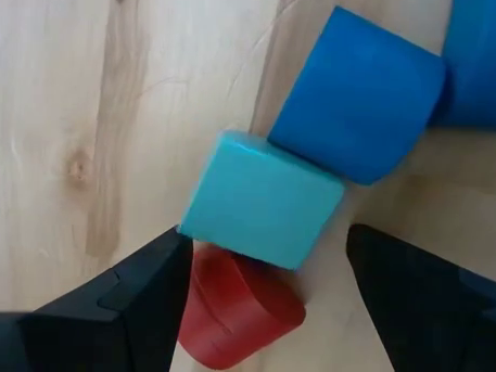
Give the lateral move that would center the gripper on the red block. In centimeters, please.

1.1 to the left

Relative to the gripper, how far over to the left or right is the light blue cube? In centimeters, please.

0.4 to the left

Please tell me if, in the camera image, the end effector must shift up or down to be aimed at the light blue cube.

up

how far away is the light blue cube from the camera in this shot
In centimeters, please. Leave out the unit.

8.4

